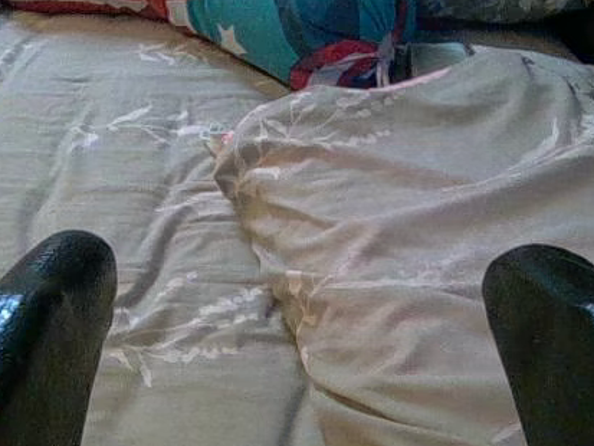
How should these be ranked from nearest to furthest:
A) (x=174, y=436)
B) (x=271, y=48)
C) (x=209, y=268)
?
(x=174, y=436)
(x=209, y=268)
(x=271, y=48)

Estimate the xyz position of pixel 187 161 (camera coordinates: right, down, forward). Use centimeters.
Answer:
(-13.5, -7.4, 70.9)

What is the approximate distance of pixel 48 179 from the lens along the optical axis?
0.68 meters

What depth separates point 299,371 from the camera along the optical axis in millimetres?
476

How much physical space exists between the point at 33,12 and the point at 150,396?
0.88 metres

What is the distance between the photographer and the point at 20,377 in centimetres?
6.2

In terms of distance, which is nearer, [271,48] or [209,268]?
[209,268]

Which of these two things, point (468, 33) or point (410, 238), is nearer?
point (410, 238)

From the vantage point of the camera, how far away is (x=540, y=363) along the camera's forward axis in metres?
0.09

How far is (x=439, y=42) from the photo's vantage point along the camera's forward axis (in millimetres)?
918

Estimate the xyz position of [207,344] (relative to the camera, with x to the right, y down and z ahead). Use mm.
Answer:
(-77, 106, 497)

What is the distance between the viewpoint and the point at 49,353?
0.230 feet

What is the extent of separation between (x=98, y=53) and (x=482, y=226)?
705mm

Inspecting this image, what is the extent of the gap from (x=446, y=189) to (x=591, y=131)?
0.16 metres

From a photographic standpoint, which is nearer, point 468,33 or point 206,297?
point 206,297

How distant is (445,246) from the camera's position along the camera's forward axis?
445 mm

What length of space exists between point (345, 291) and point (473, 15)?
2.274 feet

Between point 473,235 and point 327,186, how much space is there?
13.5 centimetres

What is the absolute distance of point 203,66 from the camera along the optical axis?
880 mm

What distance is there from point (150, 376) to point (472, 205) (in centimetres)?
29.8

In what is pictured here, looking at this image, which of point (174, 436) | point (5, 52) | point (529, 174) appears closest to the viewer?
point (174, 436)

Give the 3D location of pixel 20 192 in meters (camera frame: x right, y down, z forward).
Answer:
(-0.322, -0.036, 0.658)

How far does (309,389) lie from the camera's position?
1.523 ft
